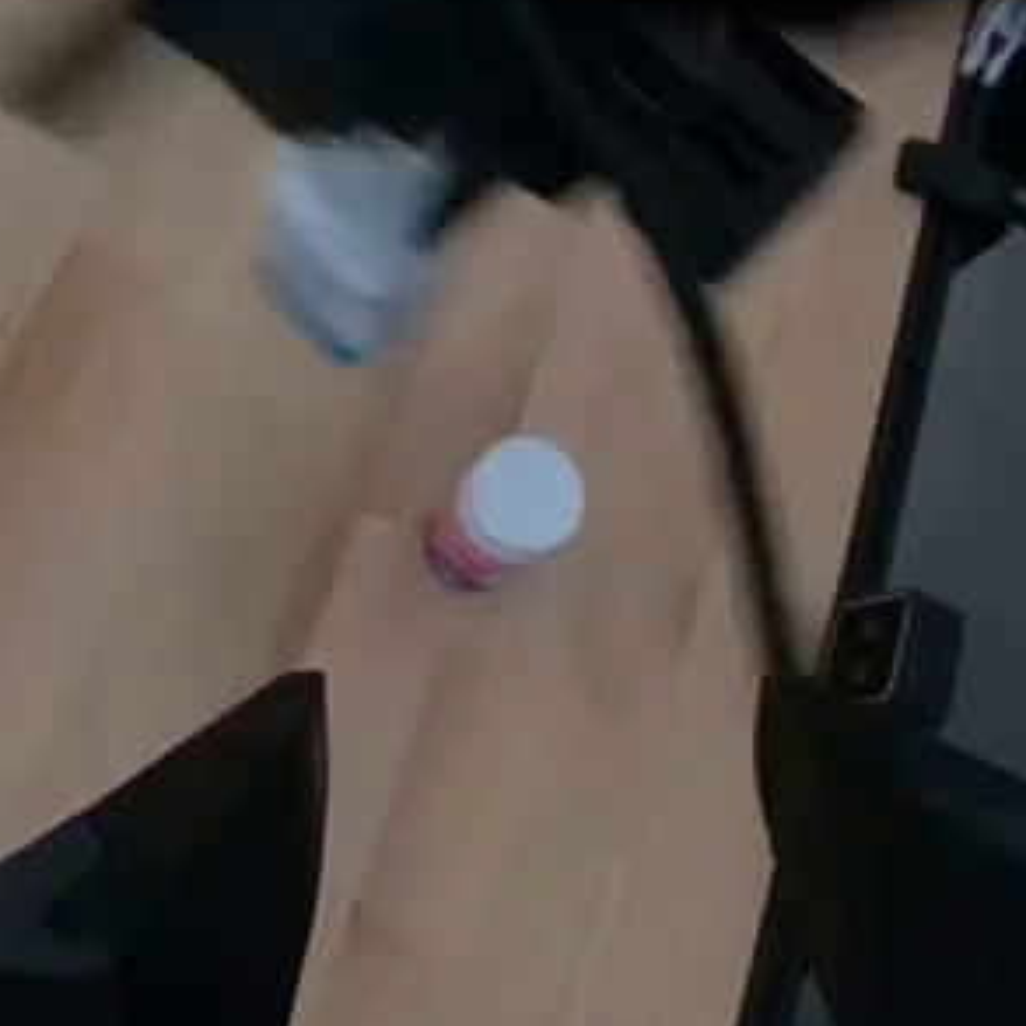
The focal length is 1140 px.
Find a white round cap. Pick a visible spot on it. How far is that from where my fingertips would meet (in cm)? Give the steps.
Where the fingertips would meet: at (557, 730), depth ≈ 11.0 cm
White round cap: at (527, 488), depth ≈ 37.0 cm
Forward = object depth − fingertip depth = 37.0 − 11.0 = 26.0 cm
Right of the fingertips ≈ 1.4 cm
Down from the fingertips ≈ -3.3 cm
Total distance = √(forward² + right² + down²) = √(26.0² + 1.4² + (-3.3)²) = 26.2 cm
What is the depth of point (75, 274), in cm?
43.3
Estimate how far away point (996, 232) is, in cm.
54.3
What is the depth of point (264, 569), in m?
0.422
